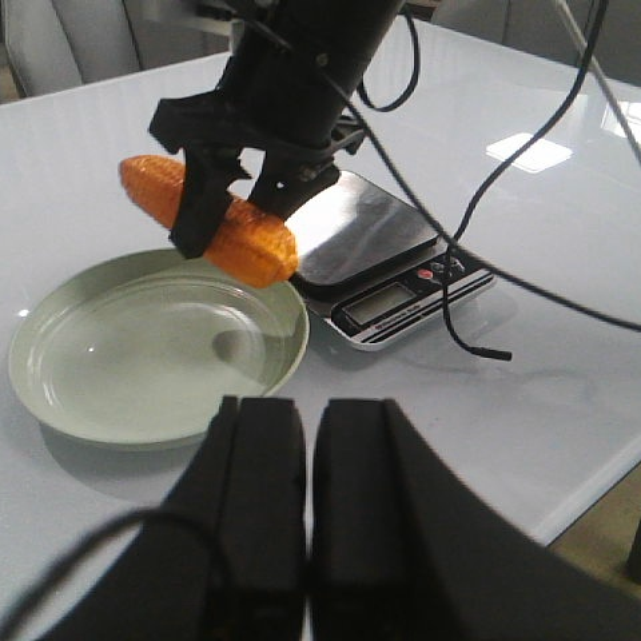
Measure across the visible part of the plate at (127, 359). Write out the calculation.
True span ≈ 19.3 cm
Edge pixels: (10, 349), (305, 349)
Span in the image = 305 − 10 = 295 px
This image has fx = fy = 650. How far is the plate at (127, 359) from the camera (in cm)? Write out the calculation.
Depth = focal length × true span / span in the image = 650 × 19.3 / 295 = 42.5 cm
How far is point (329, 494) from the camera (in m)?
0.089
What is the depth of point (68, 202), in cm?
64.1
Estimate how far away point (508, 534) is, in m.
0.073
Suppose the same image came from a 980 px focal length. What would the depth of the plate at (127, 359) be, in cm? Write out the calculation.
Depth = focal length × true span / span in the image = 980 × 19.3 / 295 = 64.1 cm
